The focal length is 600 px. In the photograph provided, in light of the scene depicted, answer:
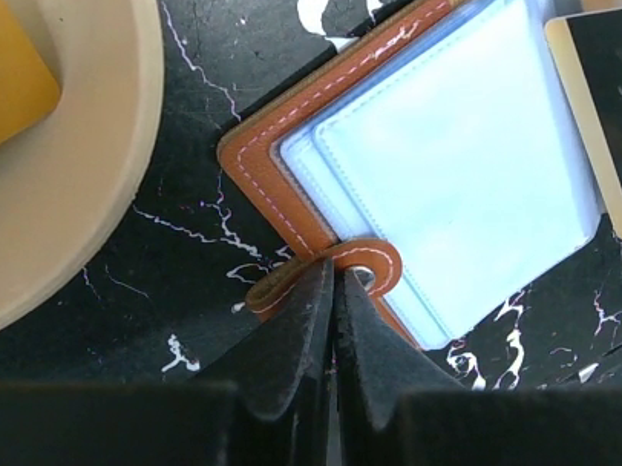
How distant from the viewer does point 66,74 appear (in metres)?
0.095

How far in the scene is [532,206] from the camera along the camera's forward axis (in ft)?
0.519

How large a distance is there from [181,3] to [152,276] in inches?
2.40

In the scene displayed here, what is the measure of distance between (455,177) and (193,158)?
0.061 metres

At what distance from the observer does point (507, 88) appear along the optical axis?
0.436ft

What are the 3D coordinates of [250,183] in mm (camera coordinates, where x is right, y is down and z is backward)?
(-13, -11, -129)

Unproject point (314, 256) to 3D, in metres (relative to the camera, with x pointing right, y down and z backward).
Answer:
(0.001, 0.006, -0.146)

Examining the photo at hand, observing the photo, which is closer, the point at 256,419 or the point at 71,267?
the point at 256,419

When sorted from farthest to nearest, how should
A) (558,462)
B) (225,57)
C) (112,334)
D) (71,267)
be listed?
(112,334), (225,57), (71,267), (558,462)

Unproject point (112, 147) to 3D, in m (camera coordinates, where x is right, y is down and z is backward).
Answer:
(-0.024, -0.010, -0.073)

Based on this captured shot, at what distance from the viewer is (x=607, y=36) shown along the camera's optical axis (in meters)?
0.124

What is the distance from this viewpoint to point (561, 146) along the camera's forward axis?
150mm

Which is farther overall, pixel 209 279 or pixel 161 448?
pixel 209 279

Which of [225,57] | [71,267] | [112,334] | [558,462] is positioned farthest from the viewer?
[112,334]

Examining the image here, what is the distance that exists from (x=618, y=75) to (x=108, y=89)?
0.111 meters

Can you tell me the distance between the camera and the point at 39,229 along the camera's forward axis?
3.10 inches

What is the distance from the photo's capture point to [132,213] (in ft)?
0.412

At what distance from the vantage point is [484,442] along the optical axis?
3.2 cm

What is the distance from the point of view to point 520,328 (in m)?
0.219

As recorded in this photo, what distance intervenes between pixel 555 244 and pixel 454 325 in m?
0.038

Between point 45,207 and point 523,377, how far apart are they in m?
0.211

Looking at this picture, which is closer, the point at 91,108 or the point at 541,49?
the point at 91,108

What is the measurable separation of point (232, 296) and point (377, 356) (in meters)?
0.067
